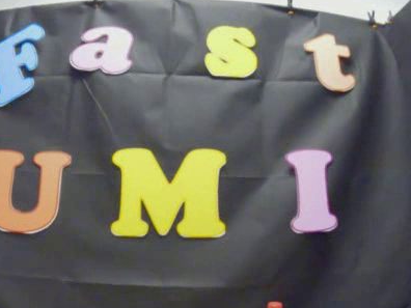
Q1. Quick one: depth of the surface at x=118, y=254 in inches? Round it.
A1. 38 inches

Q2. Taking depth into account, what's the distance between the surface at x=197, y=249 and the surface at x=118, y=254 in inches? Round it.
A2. 10 inches

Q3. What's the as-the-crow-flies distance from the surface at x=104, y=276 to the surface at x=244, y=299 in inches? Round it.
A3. 18 inches

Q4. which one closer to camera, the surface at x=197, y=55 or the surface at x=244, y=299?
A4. the surface at x=244, y=299

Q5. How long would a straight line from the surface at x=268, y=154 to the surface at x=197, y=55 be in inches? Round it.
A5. 19 inches

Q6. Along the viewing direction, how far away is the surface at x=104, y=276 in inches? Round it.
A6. 36 inches

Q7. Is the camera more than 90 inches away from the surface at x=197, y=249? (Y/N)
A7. N

